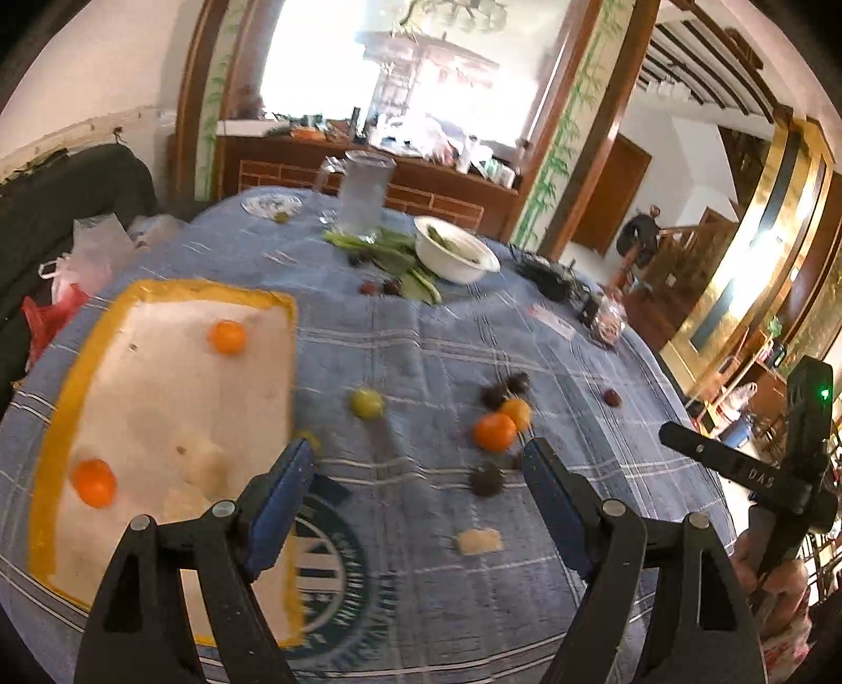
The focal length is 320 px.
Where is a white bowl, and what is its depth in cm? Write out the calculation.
Pixel: (442, 262)
Edges: (416, 235), (489, 272)
Span in the image = sqrt((489 - 416)^2 + (272 - 235)^2) = 82 px
True span: about 12.4 cm
Depth = focal length * true span / span in the image = 320 * 12.4 / 82 = 48.4 cm
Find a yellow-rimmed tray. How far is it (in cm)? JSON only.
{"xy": [150, 398], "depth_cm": 20.2}
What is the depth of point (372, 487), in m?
0.219
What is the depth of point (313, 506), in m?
0.198
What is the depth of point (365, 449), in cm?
24.2
